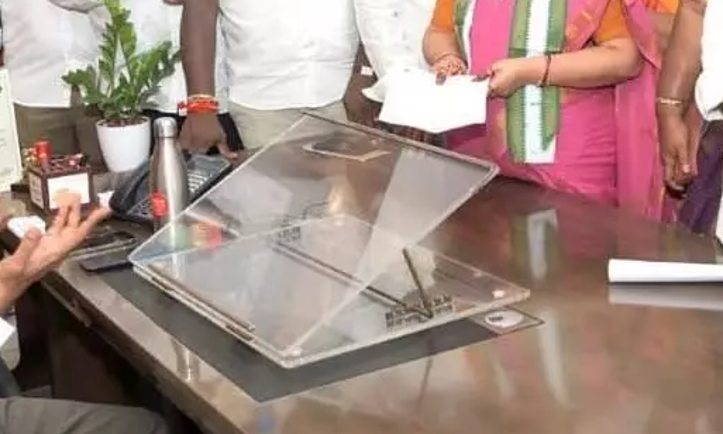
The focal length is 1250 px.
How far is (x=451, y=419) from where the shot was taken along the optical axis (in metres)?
1.58

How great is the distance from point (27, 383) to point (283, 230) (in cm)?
139

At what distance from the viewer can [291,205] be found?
231cm

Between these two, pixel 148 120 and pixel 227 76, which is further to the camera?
pixel 227 76

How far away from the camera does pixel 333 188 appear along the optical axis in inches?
88.4

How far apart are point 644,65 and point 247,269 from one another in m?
1.19

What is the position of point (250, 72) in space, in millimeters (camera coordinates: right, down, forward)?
(-309, -404, 3494)

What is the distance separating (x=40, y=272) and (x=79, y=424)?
1.30 feet

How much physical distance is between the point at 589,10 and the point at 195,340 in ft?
4.00

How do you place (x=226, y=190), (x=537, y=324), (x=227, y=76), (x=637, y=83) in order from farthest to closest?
(x=227, y=76) > (x=637, y=83) > (x=226, y=190) > (x=537, y=324)

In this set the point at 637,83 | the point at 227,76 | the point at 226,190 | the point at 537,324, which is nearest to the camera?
the point at 537,324

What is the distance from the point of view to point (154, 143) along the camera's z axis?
109 inches

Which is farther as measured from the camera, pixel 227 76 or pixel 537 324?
pixel 227 76

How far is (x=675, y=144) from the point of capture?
285 cm

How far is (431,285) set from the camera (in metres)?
2.02

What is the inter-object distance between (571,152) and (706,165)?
314 mm

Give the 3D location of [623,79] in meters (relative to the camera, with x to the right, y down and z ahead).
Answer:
(0.57, -0.30, 2.68)

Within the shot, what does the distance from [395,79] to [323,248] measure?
56 centimetres

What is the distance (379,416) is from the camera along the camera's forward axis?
1607mm

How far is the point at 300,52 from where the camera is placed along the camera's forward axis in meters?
3.42

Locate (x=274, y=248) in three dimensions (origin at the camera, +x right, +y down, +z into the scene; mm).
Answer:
(-151, 54, 2212)

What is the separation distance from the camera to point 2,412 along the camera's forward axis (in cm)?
228

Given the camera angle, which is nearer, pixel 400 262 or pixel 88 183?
pixel 400 262
